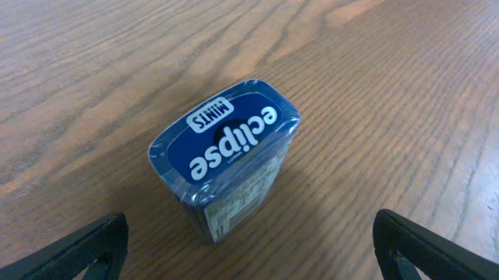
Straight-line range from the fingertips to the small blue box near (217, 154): 4.6 cm.
